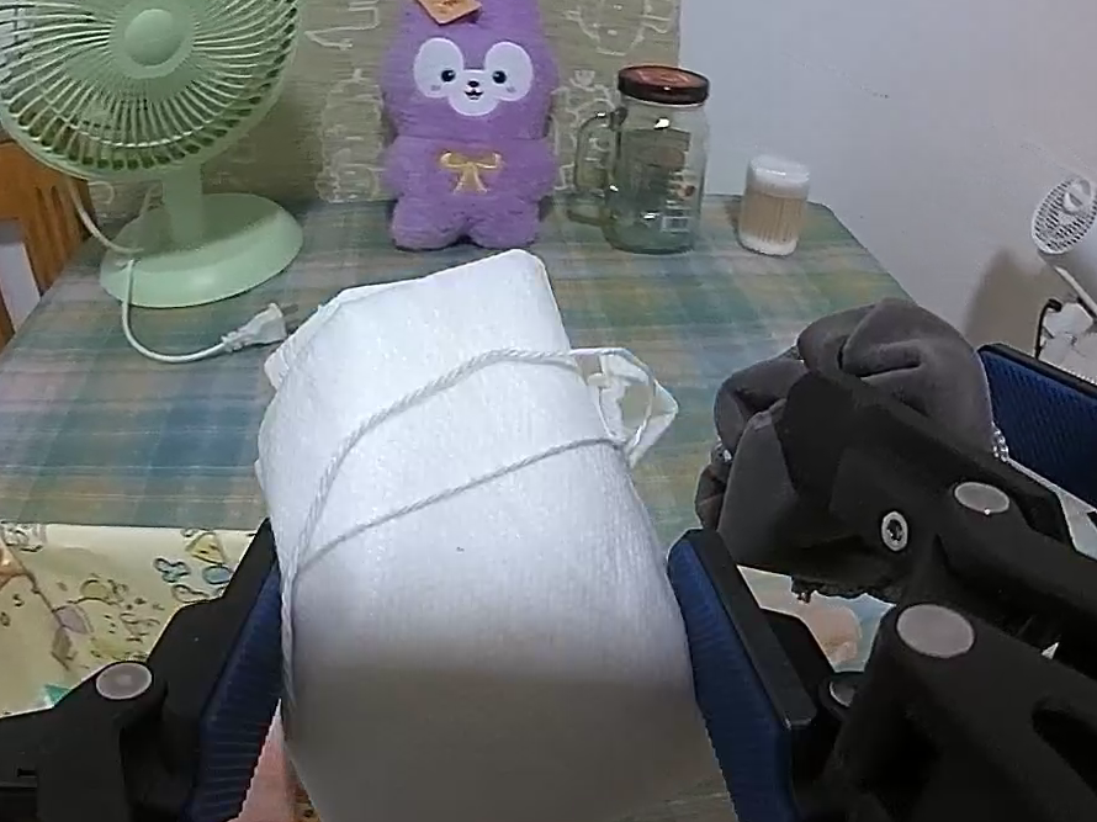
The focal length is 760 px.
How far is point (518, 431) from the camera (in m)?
0.11
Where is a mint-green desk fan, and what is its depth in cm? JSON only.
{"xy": [137, 21], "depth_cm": 38.4}
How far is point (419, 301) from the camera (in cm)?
11.6
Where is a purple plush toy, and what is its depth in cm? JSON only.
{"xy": [465, 88], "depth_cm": 55.9}
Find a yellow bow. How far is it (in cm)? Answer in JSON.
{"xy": [459, 165], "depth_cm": 56.9}
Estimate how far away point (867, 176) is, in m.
0.71
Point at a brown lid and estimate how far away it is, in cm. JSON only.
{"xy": [650, 81], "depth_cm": 54.2}
